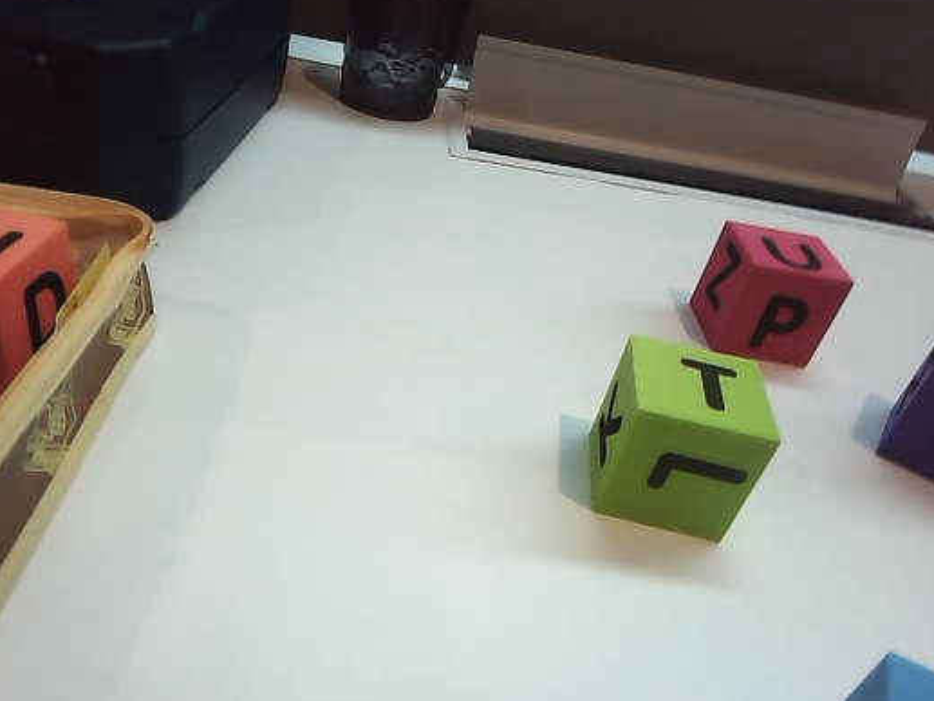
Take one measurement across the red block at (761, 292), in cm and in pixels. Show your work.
True span ~ 6.9 cm
Endpoints: (700, 279), (838, 309)
Span in the image = sqrt((838 - 700)**2 + (309 - 279)**2) = 141 px
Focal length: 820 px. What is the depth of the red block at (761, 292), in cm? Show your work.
Depth = focal length * true span / span in the image = 820 * 6.9 / 141 = 40.1 cm
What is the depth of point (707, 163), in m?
0.661
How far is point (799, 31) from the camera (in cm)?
64.8
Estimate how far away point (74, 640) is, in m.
0.231
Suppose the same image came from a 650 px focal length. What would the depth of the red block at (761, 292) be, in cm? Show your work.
Depth = focal length * true span / span in the image = 650 * 6.9 / 141 = 31.8 cm
